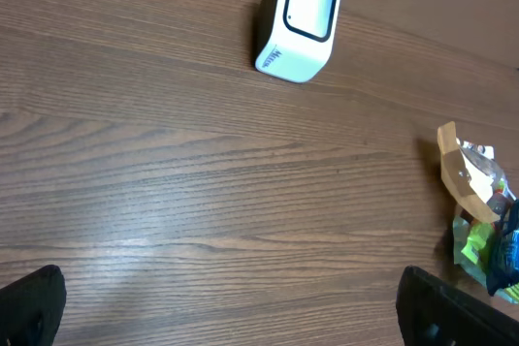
<question>Are the gripper fingertips closer than 300 millimeters to the white scanner?</question>
<answer>no</answer>
